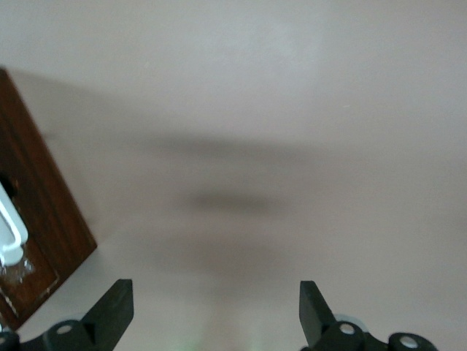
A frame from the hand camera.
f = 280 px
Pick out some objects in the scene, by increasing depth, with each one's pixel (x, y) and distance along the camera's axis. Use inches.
white plastic object: [14, 233]; 15.9 in
dark brown wooden board: [60, 240]; 19.6 in

